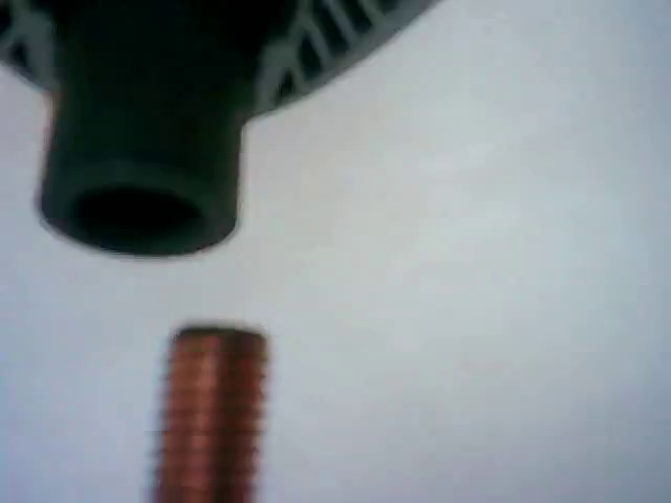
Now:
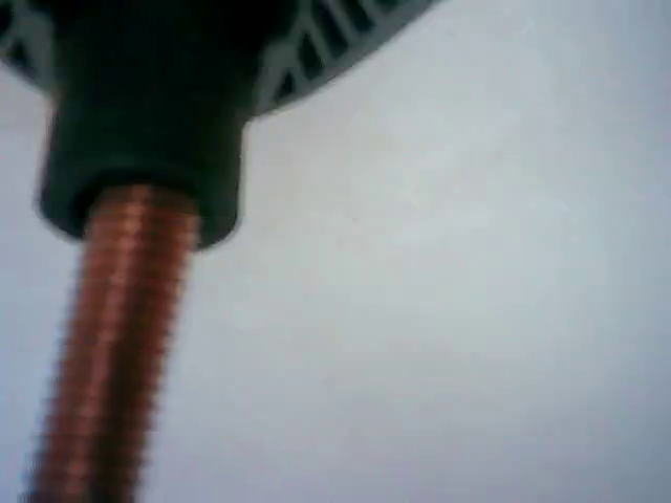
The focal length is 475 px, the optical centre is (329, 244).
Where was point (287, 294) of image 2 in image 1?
[271, 295]
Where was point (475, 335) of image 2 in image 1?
[459, 329]
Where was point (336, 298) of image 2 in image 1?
[319, 296]
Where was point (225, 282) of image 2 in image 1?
[208, 284]
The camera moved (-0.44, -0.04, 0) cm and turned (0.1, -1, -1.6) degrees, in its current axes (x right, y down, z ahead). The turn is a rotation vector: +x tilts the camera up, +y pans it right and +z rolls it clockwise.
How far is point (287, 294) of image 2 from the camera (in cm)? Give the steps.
In image 1: (271, 295)
Lens distortion: small
Corrected for the turn = (271, 295) rotated by (-0.1, 1, 1.6) degrees = (278, 294)
Shift in x = 278 - 287 = -9 px, too small to triangulate
Depth ≈ 22.4 cm
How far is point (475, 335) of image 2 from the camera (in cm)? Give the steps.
In image 1: (459, 329)
Lens distortion: small
Corrected for the turn = (459, 329) rotated by (-0.1, 1, 1.6) degrees = (466, 334)
Shift in x = 466 - 475 = -9 px, too small to triangulate
Depth ≈ 21.9 cm
